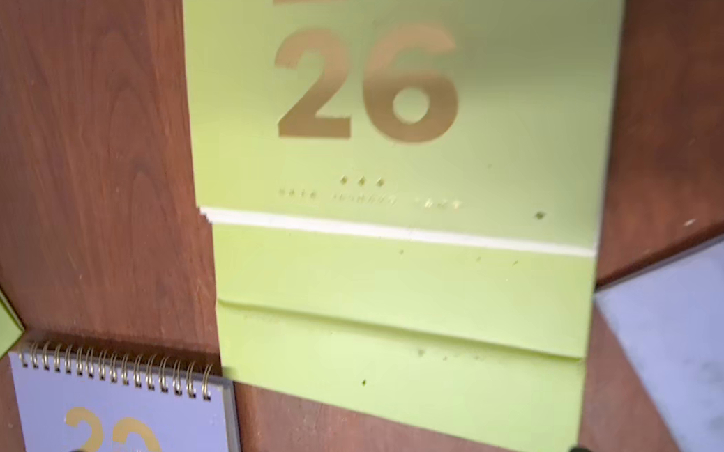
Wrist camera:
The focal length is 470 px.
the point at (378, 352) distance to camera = 20 centimetres
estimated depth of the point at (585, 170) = 16 centimetres
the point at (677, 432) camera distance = 17 centimetres
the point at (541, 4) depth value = 15 centimetres
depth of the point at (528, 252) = 17 centimetres
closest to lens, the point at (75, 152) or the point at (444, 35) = The point at (444, 35)
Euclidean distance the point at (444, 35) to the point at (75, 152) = 19 centimetres
